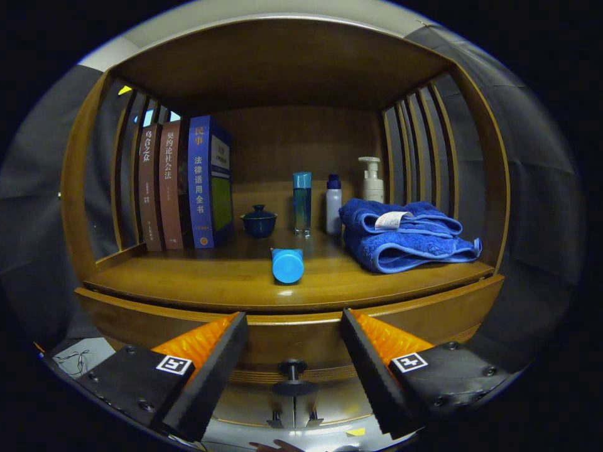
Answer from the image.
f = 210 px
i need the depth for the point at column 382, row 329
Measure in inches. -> roughly 4.1 in
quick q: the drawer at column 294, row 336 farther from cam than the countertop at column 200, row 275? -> no
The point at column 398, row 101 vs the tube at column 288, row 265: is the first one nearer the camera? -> no
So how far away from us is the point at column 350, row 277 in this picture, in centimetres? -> roughly 21.4 cm
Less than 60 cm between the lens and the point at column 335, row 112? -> yes
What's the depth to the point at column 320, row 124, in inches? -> roughly 18.7 in
